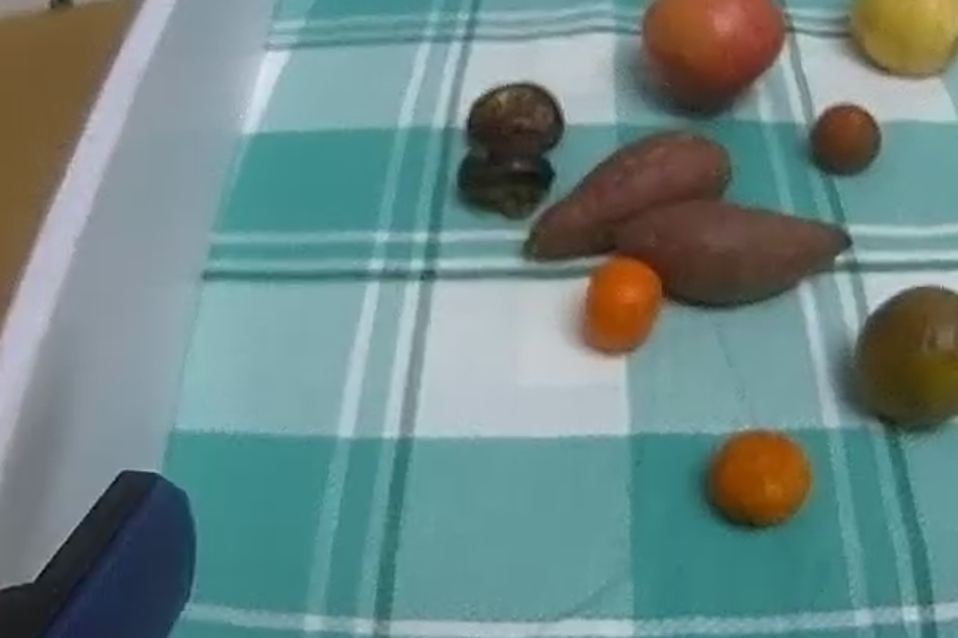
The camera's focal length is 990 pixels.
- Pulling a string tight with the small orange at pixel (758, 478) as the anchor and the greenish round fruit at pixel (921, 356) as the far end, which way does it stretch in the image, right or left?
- Right
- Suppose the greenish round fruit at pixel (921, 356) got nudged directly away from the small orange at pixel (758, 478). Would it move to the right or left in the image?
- Right
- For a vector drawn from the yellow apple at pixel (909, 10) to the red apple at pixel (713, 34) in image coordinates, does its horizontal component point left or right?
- Left
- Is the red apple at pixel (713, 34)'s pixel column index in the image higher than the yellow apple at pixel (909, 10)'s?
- No
